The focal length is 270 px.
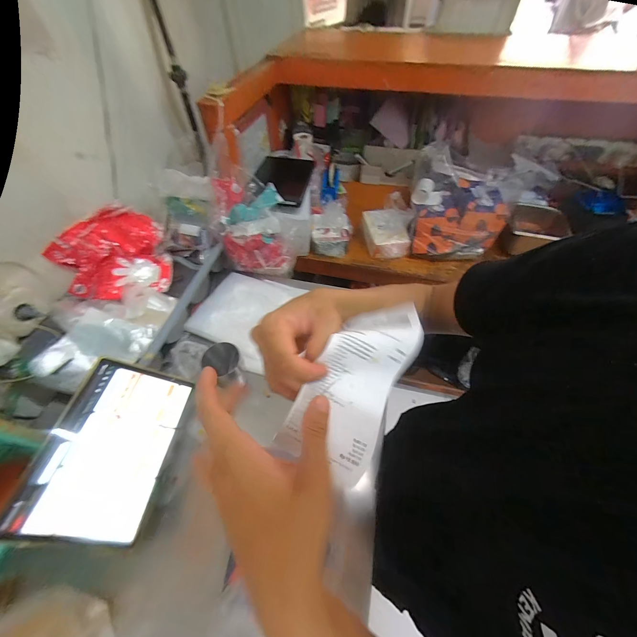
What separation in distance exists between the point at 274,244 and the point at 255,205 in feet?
0.357

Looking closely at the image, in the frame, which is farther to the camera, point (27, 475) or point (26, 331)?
point (26, 331)

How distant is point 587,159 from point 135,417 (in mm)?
1778

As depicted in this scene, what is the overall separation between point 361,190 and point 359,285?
497 mm

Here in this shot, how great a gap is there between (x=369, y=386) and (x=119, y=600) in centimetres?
51.3

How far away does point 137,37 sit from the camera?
0.682 m

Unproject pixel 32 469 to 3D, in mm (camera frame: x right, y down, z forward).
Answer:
(-411, 217, 386)

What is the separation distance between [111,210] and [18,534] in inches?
27.36

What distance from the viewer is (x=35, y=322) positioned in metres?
0.560

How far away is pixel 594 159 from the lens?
3.650ft

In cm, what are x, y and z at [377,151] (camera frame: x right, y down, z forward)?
(23.6, -67.3, 108.3)

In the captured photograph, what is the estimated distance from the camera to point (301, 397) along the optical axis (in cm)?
22.1

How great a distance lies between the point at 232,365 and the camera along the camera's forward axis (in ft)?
1.773

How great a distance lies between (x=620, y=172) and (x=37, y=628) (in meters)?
1.987

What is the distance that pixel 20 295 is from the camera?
1.819 ft

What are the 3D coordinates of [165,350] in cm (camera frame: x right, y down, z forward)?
(-34.5, 7.3, 60.6)

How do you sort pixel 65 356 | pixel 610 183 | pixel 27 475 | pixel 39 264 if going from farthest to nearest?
pixel 610 183
pixel 39 264
pixel 65 356
pixel 27 475

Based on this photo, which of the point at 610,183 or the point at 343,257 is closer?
the point at 343,257

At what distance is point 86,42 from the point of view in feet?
2.016

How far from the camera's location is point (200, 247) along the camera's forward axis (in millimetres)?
789

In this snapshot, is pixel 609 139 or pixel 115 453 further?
pixel 609 139

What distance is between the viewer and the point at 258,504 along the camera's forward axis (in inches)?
6.30

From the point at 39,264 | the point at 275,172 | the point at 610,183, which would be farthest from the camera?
the point at 610,183
